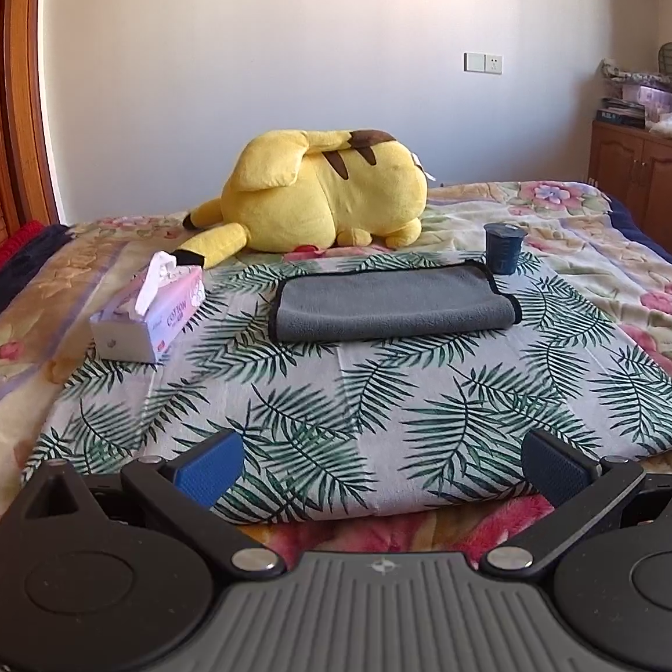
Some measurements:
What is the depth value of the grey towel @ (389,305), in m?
The depth is 0.520 meters.

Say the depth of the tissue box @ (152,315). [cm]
Roughly 41.3 centimeters.

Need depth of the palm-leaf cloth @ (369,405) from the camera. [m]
The palm-leaf cloth @ (369,405) sits about 0.380 meters away.

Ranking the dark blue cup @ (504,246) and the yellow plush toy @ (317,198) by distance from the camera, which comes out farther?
I'd go with the yellow plush toy.

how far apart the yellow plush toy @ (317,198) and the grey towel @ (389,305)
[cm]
~30.8 centimeters

